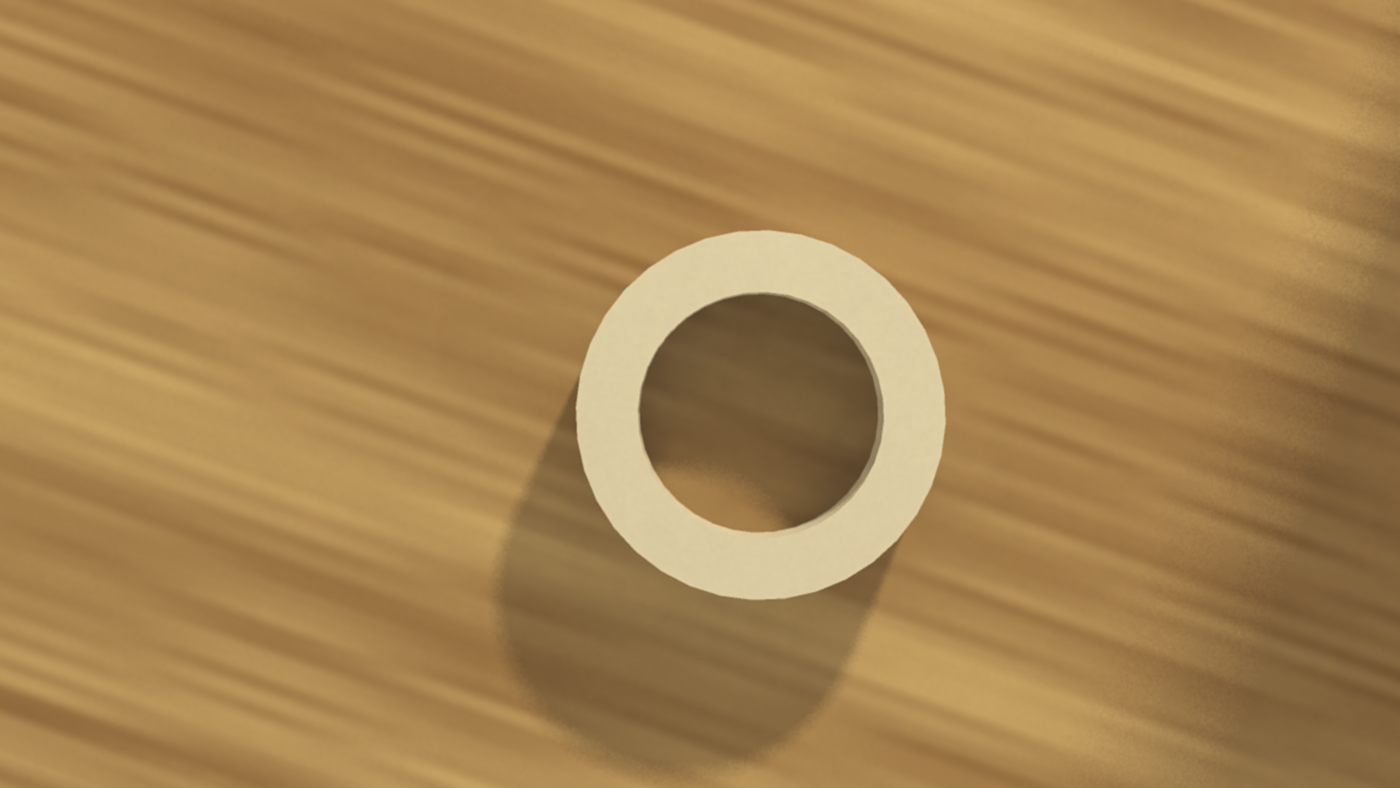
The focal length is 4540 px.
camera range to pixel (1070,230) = 60.7 cm
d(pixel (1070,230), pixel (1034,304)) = 1.1 cm
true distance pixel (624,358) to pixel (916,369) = 3.8 cm
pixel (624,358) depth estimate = 58.8 cm
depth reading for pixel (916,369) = 58.8 cm
